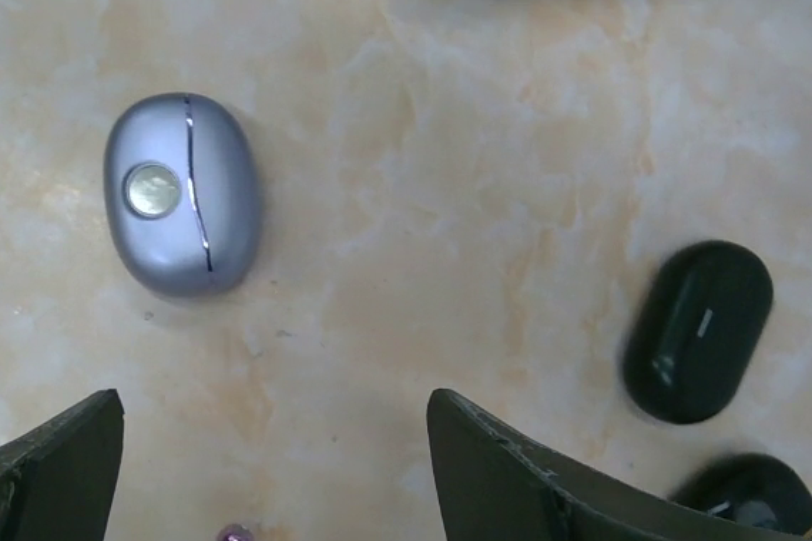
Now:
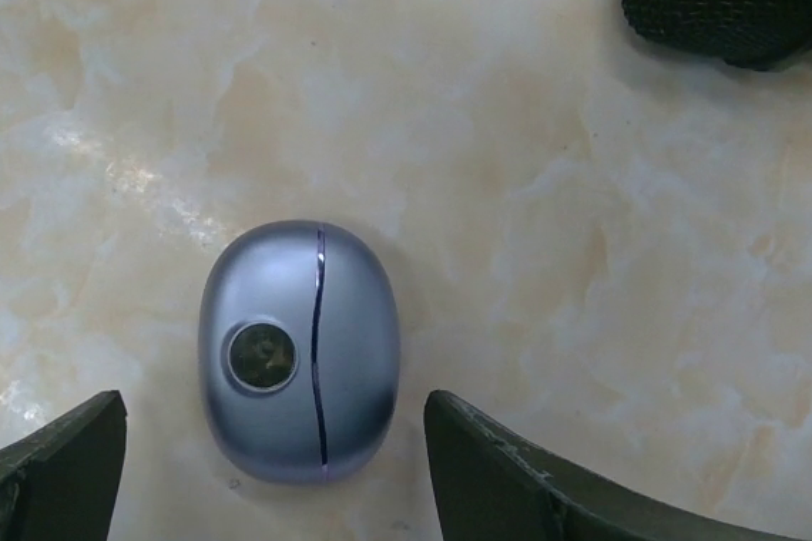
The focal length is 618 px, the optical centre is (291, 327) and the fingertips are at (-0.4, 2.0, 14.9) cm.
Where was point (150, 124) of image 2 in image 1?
[47, 40]
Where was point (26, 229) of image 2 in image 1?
out of view
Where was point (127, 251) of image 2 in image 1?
[41, 141]
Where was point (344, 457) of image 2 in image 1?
[225, 263]
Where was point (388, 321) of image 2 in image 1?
[249, 167]
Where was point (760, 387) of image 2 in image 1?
[538, 199]
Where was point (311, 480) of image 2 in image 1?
[203, 286]
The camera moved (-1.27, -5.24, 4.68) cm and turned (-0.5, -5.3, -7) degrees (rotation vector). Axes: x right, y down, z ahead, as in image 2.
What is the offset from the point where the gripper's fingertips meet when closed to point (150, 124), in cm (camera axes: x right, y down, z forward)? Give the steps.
Same point in image 1: (47, 40)
Lens distortion: small
With the camera's turn undone = (47, 40) rotated by (0.5, 5.3, 7) degrees = (146, 18)
Disparity in y = 18 - 124 = -106 px
Pixels from centre = 18 - 327 = -309 px
Depth = (focal length * move down - pixels from centre * move ahead) / disparity = (618 * (-5.24) - (-309) * 4.68) / (-106) = (-3238.32 - (-1446.12)) / (-106) = -1792.2 / (-106) = 16.9 cm
Right of the camera = (x - centre x) * depth / focal length = (150 - 291) * 16.9 / 618 = -3.9 cm
Down from the camera = (y - centre y) * depth / focal length = (124 - 327) * 16.9 / 618 = -5.6 cm
From the fingertips = (right, down, depth) - fingertips = (-3.9, -5.6, 16.9) - (-0.4, 2.0, 14.9) = (-3.5, -7.6, 2.0) cm
Would closing now pinch that exact spot? no
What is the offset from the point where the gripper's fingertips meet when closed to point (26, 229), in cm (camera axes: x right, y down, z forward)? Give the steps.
Same point in image 1: out of view, so can't triangulate
Depth by eye ≈ 16.4 cm
Right of the camera = (x - centre x) * depth / focal length = (26 - 291) * 16.4 / 618 = -7.0 cm
Down from the camera = (y - centre y) * depth / focal length = (229 - 327) * 16.4 / 618 = -2.6 cm
From the fingertips = (right, down, depth) - fingertips = (-7.0, -2.6, 16.4) - (-0.4, 2.0, 14.9) = (-6.6, -4.6, 1.5) cm
Would closing now pinch that exact spot? no
